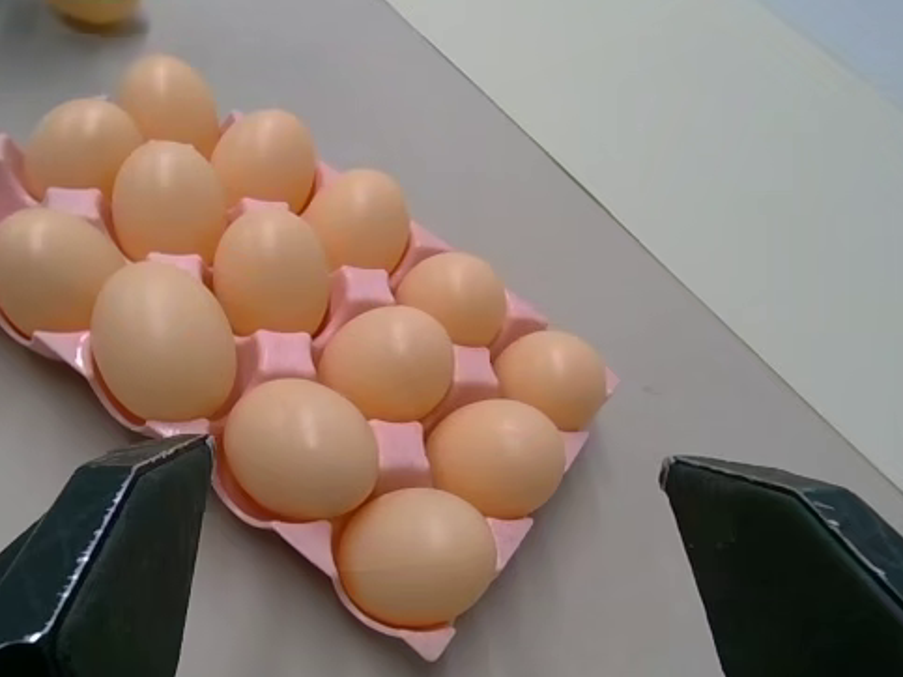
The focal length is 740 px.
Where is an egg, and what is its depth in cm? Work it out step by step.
Position in the image: (165, 361)
Opposite edges: (163, 264), (163, 419)
Apparent size = 419 - 264 = 155 px
Physical size ≈ 4.5 cm
Depth = focal length × physical size / apparent size = 740 × 4.5 / 155 = 21.5 cm
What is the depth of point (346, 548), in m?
0.204
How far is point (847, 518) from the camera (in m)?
0.070
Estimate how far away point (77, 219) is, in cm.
22.6
